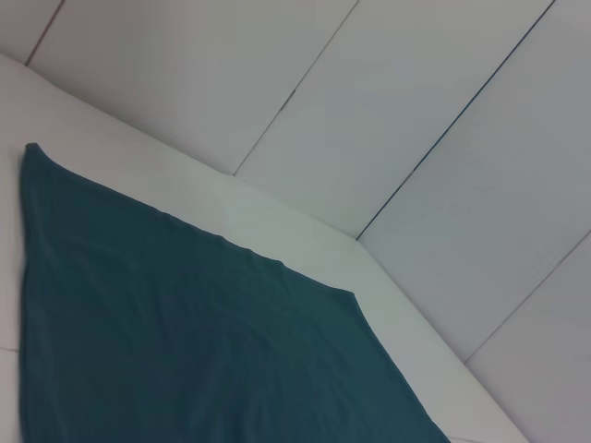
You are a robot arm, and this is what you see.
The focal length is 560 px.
Checking: how far is the point at x=425, y=286 from my camera right now?
A. 117.1 centimeters
B. 61.9 centimeters
C. 418.9 centimeters
D. 221.4 centimeters
A
Not the pixel distance, the real one: how far is the point at x=372, y=342 from the point at x=563, y=45?
A. 74.1 centimeters
B. 37.5 centimeters
A
For the log: distance between the point at x=383, y=185 and the point at x=250, y=135?
A. 78.0 centimeters
B. 37.2 centimeters
B
Depth-wise, the point at x=391, y=294 or the point at x=372, y=342: which comes first?
A. the point at x=391, y=294
B. the point at x=372, y=342
B
How far off is the point at x=250, y=135 from whoever took this picture?
A. 104.4 centimeters
B. 483.6 centimeters
C. 224.7 centimeters
A
